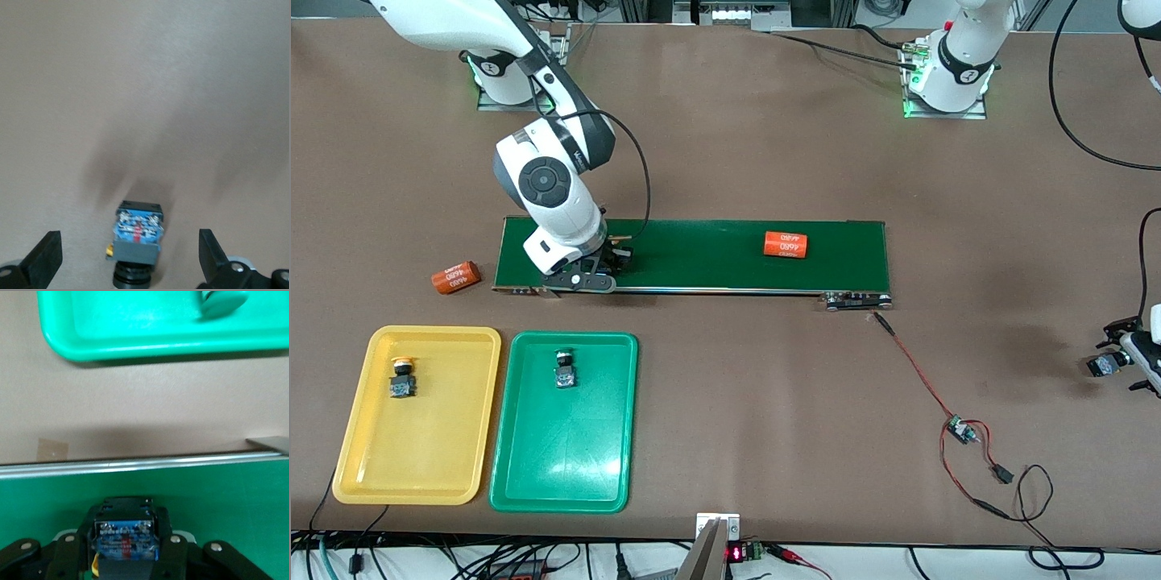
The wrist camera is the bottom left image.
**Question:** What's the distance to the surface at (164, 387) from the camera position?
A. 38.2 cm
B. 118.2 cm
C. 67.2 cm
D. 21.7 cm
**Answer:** D.

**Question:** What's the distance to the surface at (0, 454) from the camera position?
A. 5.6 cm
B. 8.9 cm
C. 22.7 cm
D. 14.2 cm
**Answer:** C.

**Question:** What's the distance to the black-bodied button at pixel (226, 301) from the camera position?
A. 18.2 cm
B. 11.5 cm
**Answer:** A.

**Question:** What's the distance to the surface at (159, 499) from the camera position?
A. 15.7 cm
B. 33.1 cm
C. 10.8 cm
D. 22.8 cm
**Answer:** A.

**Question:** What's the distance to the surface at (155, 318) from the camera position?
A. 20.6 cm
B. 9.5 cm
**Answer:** A.

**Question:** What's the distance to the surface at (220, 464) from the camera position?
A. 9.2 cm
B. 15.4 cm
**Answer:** B.

